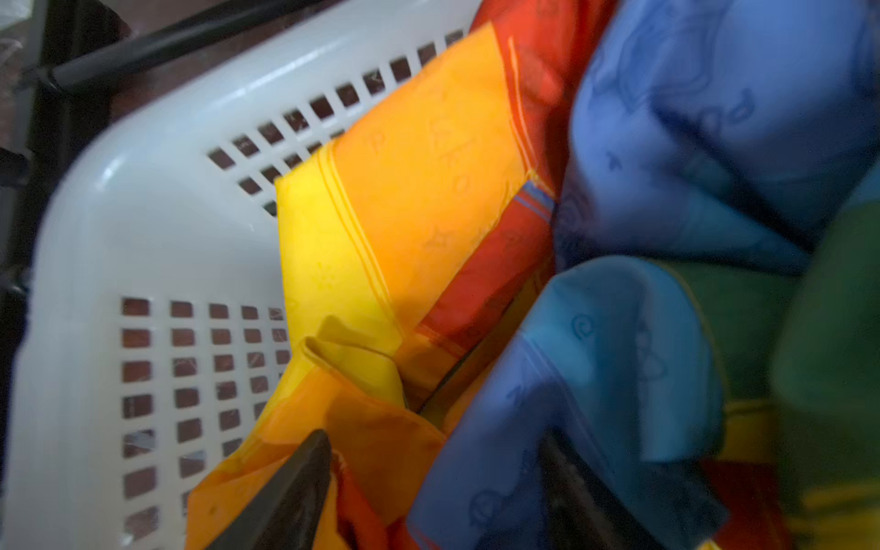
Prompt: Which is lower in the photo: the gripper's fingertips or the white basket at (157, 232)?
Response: The gripper's fingertips.

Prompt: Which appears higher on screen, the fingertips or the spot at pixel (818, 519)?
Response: The fingertips.

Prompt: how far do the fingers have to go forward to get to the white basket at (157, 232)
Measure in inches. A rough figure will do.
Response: Approx. 2 inches.

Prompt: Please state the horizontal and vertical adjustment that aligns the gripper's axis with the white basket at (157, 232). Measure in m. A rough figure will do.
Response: 0.10 meters to the left, 0.05 meters up.

